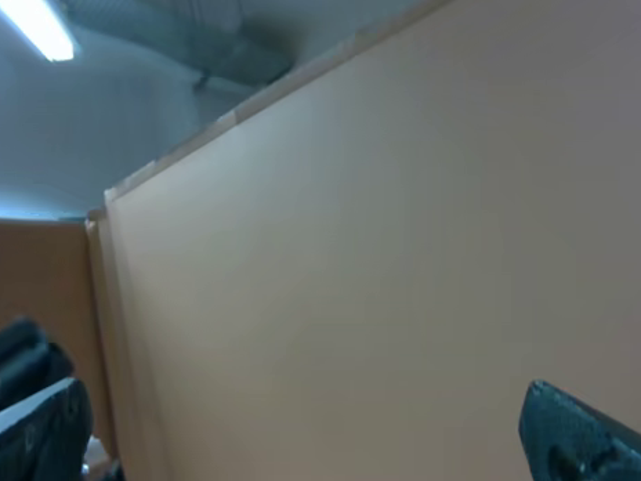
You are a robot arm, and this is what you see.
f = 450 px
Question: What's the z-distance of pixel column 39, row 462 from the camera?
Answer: 0.077 metres

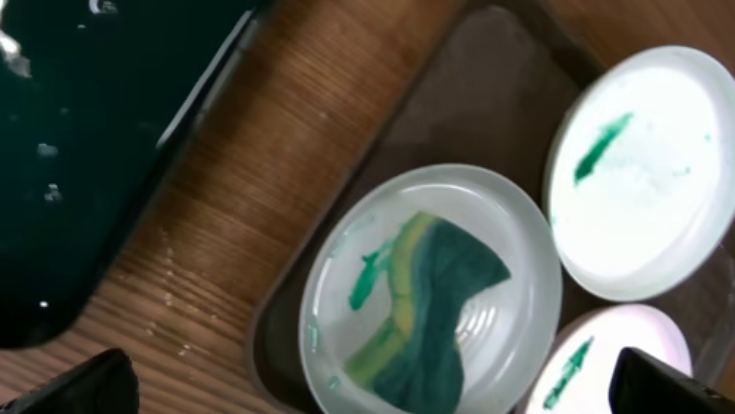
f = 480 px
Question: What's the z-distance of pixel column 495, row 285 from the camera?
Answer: 0.328 metres

